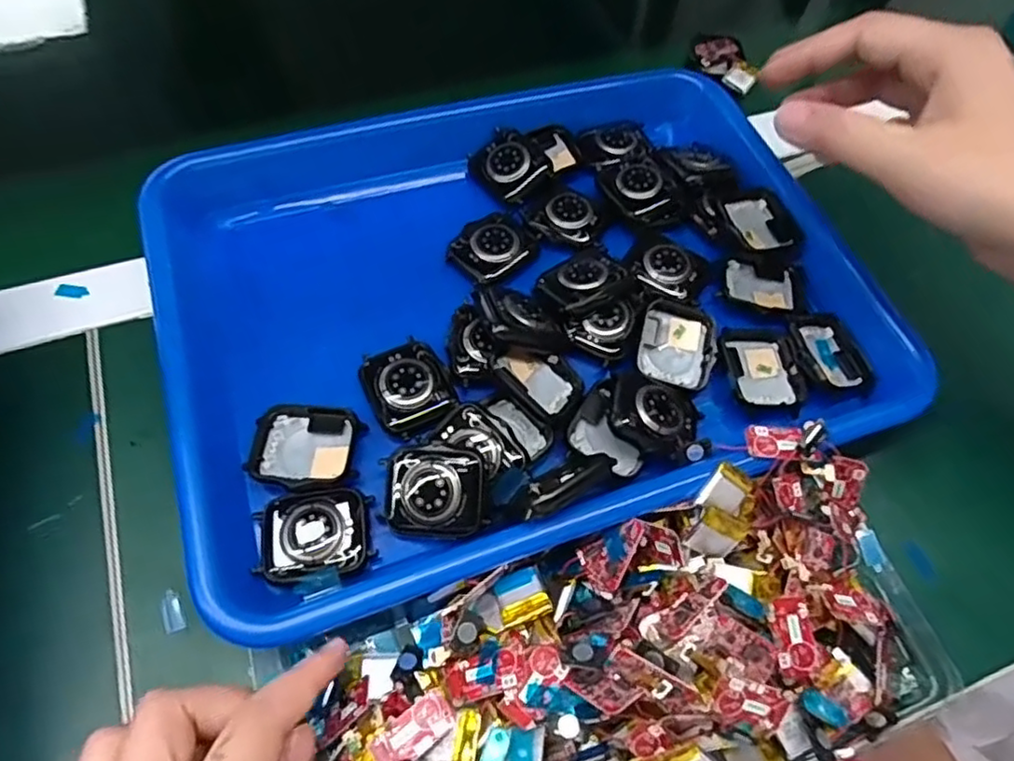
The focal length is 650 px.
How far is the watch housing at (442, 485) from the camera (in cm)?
26.0
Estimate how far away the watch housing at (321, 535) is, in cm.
25.5
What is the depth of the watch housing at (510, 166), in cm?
35.6
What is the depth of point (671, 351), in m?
0.308
